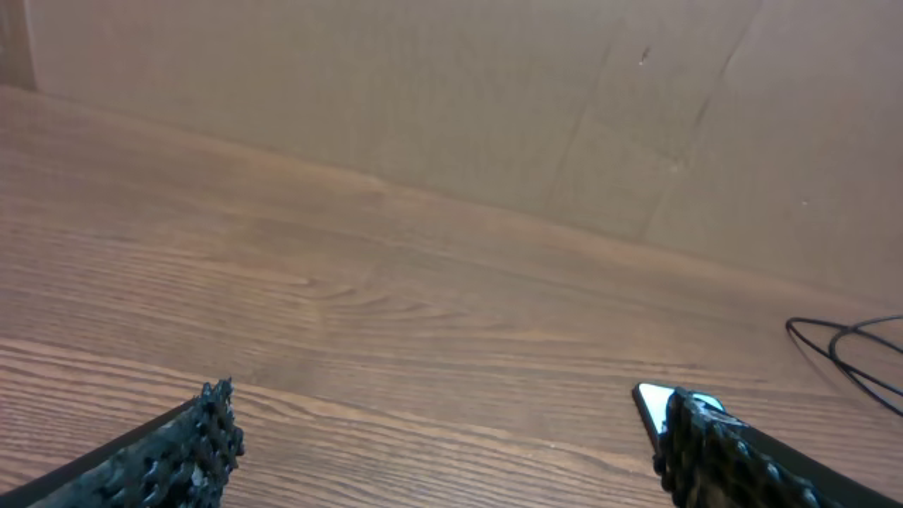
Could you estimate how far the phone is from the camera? about 364 mm
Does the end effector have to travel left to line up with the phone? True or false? false
